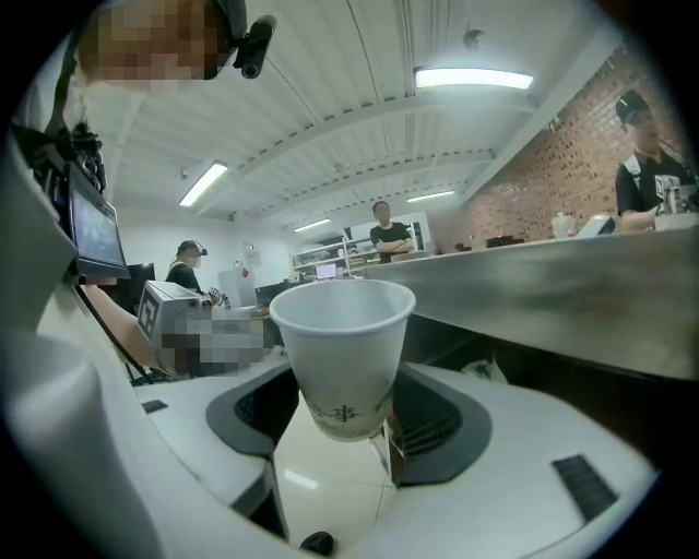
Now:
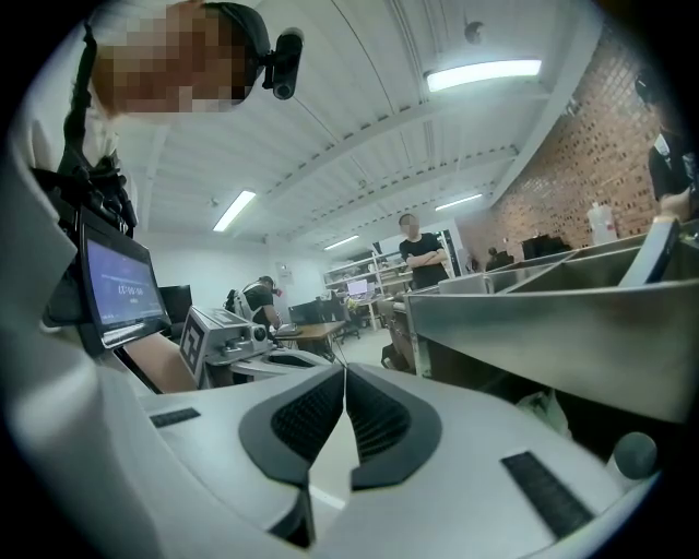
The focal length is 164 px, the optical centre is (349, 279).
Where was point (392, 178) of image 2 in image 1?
[368, 165]
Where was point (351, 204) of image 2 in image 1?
[324, 187]
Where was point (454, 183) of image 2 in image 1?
[429, 178]
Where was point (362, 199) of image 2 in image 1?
[336, 183]
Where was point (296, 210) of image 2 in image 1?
[268, 188]
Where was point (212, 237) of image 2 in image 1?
[178, 212]
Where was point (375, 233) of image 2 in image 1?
[346, 218]
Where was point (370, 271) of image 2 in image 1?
[340, 256]
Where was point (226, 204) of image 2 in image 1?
[195, 177]
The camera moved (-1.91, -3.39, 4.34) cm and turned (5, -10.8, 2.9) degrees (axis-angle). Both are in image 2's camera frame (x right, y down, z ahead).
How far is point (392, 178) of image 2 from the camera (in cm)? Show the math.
In image 1: (368, 165)
Lens distortion: too large to triangulate
Depth ≈ 247.5 cm
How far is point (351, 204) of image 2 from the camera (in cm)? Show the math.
In image 1: (324, 187)
Lens distortion: too large to triangulate
Depth ≈ 312.5 cm
